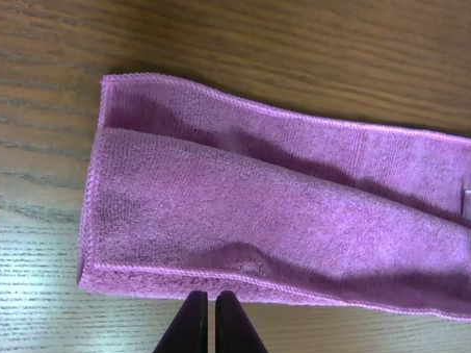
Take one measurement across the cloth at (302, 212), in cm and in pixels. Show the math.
Actual size ≈ 11.9 cm
Opposite edges: (293, 303), (312, 116)
Apparent size = sqrt((312 - 293)^2 + (303 - 116)^2) = 188 px
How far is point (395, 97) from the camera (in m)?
0.228
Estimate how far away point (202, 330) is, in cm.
7.4
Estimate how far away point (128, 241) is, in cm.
16.4
